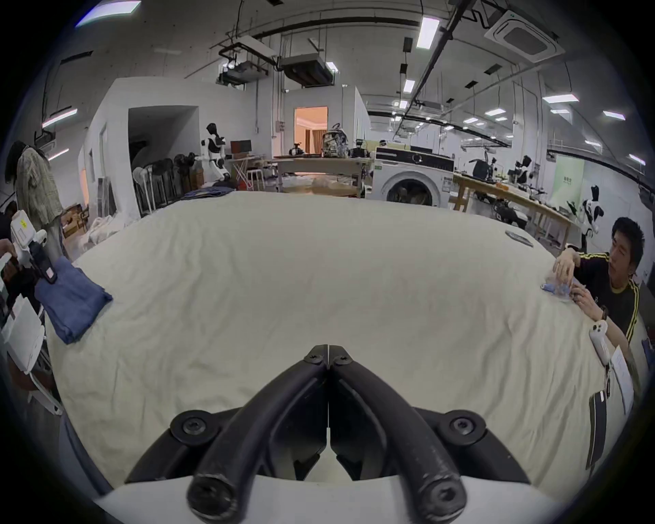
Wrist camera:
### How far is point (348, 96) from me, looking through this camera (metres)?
4.498 m

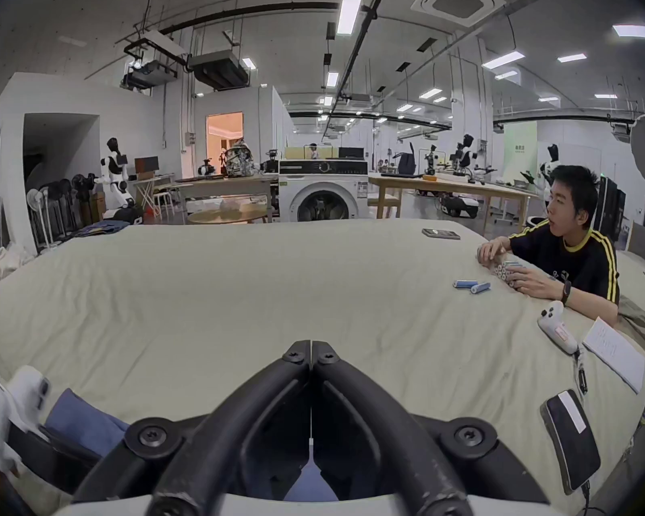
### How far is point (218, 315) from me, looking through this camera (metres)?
0.394 m

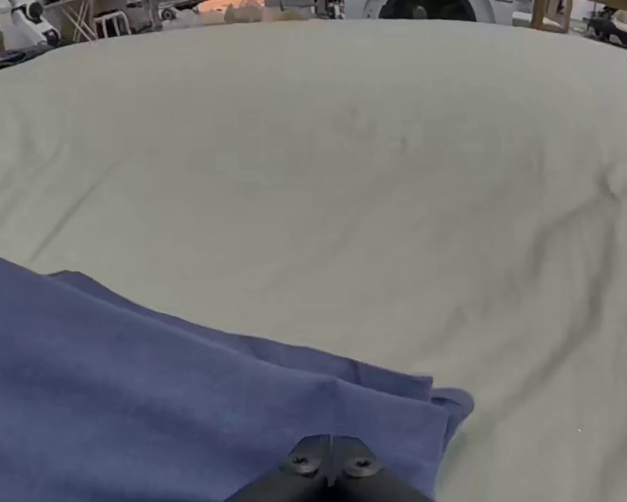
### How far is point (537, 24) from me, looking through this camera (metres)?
1.197 m

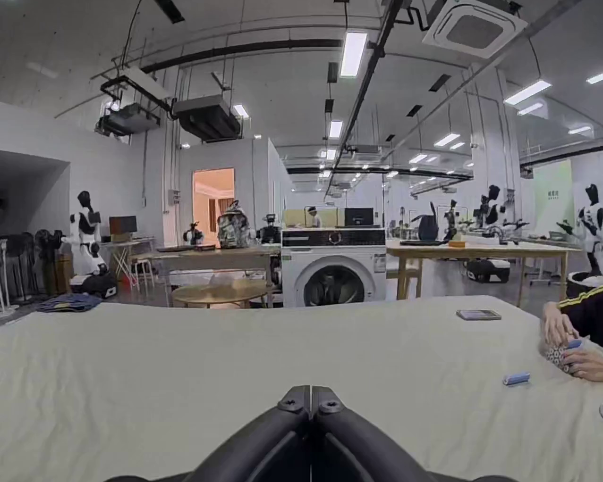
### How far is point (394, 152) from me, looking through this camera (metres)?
8.212 m

